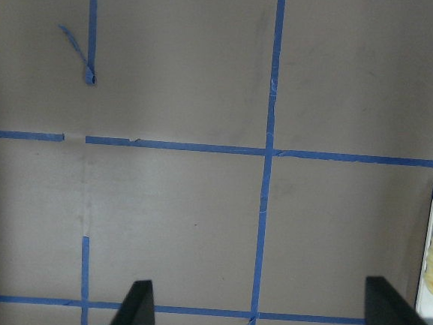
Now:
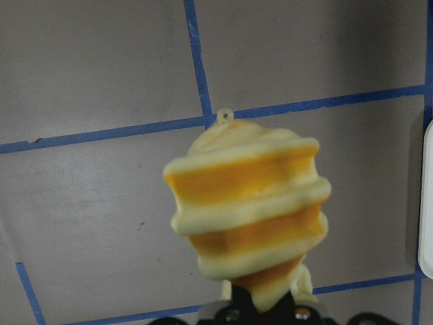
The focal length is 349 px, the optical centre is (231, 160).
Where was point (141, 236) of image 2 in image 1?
[191, 236]
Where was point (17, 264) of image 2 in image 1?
[84, 238]
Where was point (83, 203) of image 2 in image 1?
[155, 197]
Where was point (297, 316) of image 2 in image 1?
on the gripper
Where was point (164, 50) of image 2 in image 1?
[249, 95]
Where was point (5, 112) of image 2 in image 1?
[120, 114]
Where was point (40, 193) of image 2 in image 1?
[124, 181]
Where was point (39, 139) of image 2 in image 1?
[138, 139]
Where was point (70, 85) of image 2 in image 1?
[174, 105]
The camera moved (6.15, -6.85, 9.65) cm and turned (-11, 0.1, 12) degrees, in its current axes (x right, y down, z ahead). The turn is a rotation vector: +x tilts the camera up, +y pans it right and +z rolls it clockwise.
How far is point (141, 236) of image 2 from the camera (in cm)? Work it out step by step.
In image 1: (191, 236)
Lens distortion: small
With the camera's turn undone = (191, 236) rotated by (11, -0.1, -12) degrees = (201, 175)
Shift in y = 175 - 236 = -61 px
Pixels from centre = 175 - 160 = 15 px
Depth = (focal length · move down - pixels from centre · move ahead) / shift = (349 · (-6.85) - 15 · 9.65) / (-61) = (-2390.65 - 144.75) / (-61) = -2535.4 / (-61) = 41.6 cm
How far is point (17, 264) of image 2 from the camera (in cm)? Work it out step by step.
In image 1: (84, 238)
Lens distortion: small
With the camera's turn undone = (84, 238) rotated by (11, -0.1, -12) degrees = (100, 198)
Shift in x = 100 - 17 = 83 px
Pixels from centre = 100 - 231 = -131 px
Depth = (focal length · move right - pixels from centre · move ahead) / shift = (349 · 6.15 - (-131) · 9.65) / 83 = (2146.35 - (-1264.15)) / 83 = 3410.5 / 83 = 41.1 cm
